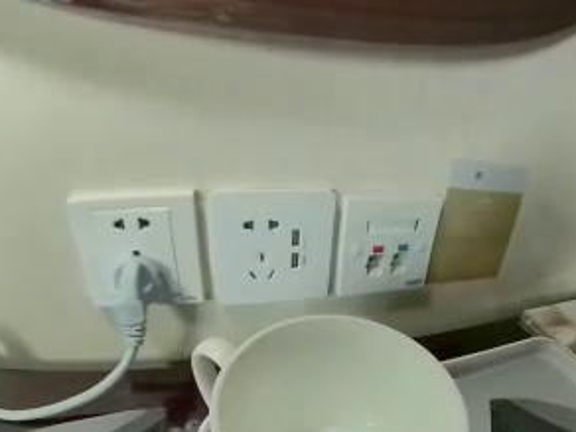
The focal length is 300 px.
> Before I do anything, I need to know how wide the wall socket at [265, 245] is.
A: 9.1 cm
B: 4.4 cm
A
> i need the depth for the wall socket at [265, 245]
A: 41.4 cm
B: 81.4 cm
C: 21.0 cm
C
